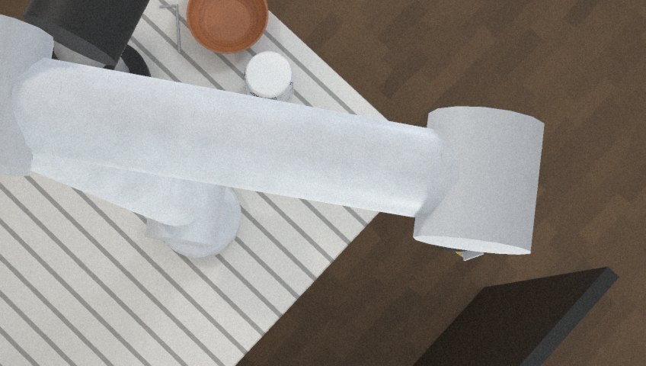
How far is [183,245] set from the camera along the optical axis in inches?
55.48

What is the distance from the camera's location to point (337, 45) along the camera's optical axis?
2.144 meters

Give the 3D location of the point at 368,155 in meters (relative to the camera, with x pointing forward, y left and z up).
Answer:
(0.733, -0.035, 0.021)

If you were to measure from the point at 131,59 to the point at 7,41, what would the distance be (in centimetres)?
77.3

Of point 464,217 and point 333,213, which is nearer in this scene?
point 464,217

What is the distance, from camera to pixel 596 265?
6.853ft

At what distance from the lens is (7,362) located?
1.413 meters

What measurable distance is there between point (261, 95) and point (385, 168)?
66.0 centimetres

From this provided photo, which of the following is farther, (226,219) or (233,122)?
(226,219)

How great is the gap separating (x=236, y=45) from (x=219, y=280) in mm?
362

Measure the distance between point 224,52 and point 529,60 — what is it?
93.4cm

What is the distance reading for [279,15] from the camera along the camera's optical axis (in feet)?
7.053

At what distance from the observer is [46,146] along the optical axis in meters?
0.702

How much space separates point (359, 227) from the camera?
4.773 ft

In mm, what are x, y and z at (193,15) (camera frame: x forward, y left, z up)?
(1472, 200, 258)

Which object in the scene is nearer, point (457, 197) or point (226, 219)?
point (457, 197)

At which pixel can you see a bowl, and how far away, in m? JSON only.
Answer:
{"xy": [227, 24], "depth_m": 1.490}

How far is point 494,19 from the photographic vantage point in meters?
2.162
